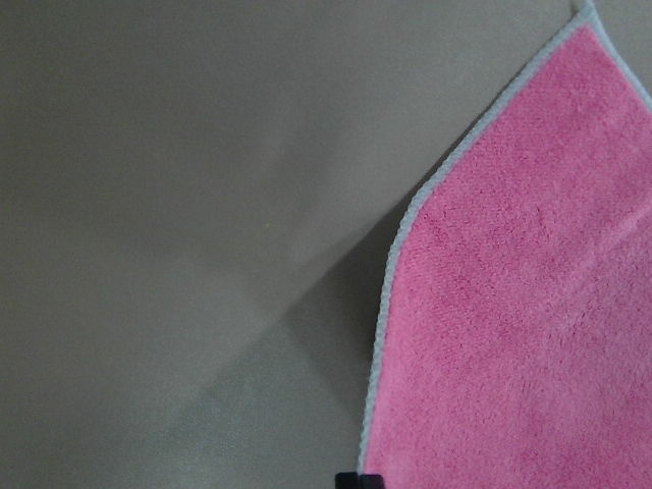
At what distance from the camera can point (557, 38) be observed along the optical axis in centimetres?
21.5

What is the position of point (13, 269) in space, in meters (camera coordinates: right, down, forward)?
(-0.122, 0.009, 0.184)

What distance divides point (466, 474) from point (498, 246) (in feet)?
0.382

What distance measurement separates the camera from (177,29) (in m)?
0.176

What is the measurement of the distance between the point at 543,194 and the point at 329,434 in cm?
16.2

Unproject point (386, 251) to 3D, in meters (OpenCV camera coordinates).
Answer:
(0.029, 0.002, 0.223)

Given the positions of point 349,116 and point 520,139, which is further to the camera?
point 520,139

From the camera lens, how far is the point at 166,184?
19.0 cm

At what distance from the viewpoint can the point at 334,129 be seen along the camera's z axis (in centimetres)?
20.1

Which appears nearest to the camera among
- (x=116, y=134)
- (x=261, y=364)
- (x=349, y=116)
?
(x=116, y=134)

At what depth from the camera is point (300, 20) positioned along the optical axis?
186 millimetres

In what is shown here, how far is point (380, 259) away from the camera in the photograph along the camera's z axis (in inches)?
8.79

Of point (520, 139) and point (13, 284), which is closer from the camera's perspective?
point (13, 284)

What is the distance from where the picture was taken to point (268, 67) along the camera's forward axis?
188mm

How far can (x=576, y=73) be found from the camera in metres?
0.222

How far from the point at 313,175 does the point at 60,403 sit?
14.6cm

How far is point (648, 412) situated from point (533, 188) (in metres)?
0.165

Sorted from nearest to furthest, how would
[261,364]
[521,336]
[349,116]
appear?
1. [349,116]
2. [261,364]
3. [521,336]

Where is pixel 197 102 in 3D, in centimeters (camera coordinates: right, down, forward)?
(-5.0, -5.6, 18.5)

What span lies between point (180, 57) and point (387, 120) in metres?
0.088

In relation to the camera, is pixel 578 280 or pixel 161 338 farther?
pixel 578 280

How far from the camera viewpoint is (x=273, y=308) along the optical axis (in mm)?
216

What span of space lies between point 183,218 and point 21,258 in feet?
0.206
